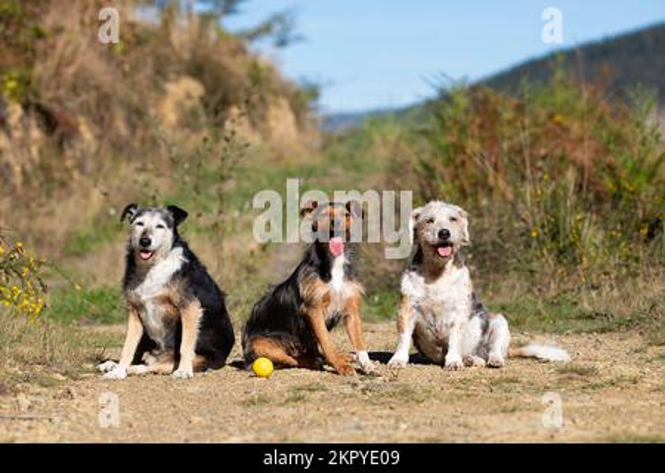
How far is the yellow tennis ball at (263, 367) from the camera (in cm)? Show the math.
Opposite edges: (251, 367), (274, 367)
Actual size: about 17.6 cm
Size in the image = 274 - 251 = 23 px
Focal length: about 1120 px
Distance = focal length * actual size / size in the image = 1120 * 17.6 / 23 = 857.0 cm
